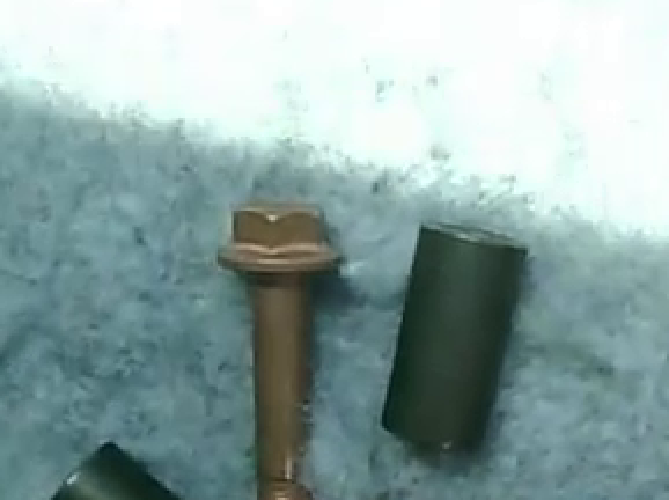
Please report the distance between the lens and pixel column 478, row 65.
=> 173 mm
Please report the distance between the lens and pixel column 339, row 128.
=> 177 mm
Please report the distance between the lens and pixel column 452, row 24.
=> 173 mm
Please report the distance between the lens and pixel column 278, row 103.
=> 178 mm
